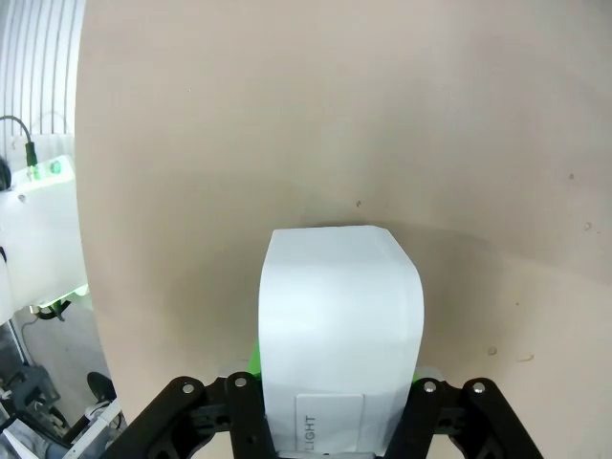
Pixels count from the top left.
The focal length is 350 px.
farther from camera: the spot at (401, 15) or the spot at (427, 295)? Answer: The spot at (427, 295).
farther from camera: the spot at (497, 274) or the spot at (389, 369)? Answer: The spot at (497, 274).
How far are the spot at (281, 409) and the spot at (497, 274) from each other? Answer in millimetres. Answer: 99 millimeters.
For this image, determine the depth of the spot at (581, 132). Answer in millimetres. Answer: 95 millimeters.
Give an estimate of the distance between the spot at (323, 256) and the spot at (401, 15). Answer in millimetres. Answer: 88 millimeters.
